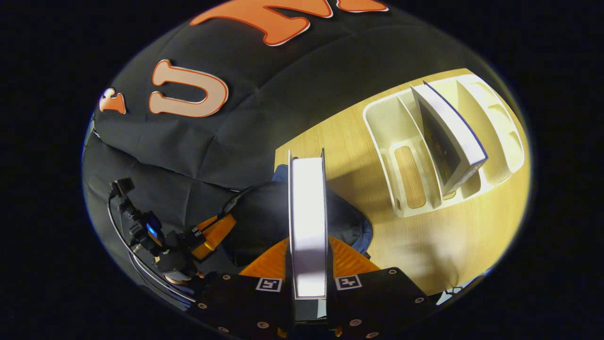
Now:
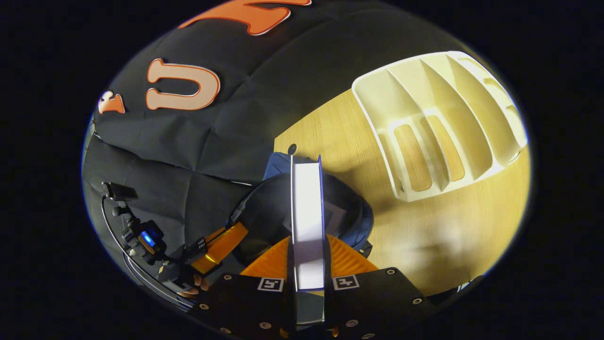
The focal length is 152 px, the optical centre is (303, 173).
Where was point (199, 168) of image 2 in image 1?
[200, 176]
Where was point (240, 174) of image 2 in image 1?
[240, 184]
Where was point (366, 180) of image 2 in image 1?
[367, 195]
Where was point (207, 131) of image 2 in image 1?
[210, 140]
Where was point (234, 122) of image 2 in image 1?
[238, 132]
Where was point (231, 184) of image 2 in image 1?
[231, 193]
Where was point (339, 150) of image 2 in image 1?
[341, 166]
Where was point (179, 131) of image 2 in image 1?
[181, 137]
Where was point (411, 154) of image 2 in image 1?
[408, 174]
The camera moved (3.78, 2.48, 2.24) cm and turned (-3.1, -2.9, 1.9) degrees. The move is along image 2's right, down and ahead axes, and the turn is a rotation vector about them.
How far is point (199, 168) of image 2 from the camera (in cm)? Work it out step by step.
Match in image 1: (200, 176)
Lens distortion: too large to triangulate
Estimated depth ≈ 65.2 cm
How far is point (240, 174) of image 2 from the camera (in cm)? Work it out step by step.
Match in image 1: (240, 184)
Lens distortion: small
With the camera's turn undone = (240, 184) rotated by (3.1, 2.9, -1.9) degrees = (249, 178)
Parallax in x = 249 - 240 = 9 px, too small to triangulate
Estimated depth ≈ 81.4 cm
